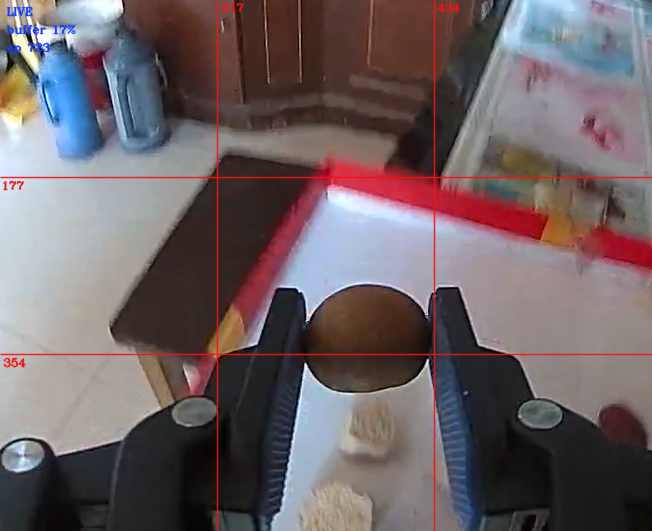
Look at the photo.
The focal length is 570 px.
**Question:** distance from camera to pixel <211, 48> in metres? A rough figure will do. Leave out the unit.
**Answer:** 1.50

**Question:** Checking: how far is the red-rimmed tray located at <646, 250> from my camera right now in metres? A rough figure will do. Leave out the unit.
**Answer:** 0.28

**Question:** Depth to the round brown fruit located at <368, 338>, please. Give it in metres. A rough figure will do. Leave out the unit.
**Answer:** 0.11

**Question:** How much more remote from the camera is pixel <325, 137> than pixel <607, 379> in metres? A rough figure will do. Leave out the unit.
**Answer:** 1.43

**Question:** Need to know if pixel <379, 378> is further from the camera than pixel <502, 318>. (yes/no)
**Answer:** No.

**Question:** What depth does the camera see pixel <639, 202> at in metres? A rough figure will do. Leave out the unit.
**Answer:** 0.35

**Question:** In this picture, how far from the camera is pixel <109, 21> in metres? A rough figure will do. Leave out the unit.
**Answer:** 1.50

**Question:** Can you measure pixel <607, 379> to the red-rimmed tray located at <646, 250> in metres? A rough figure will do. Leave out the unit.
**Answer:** 0.08

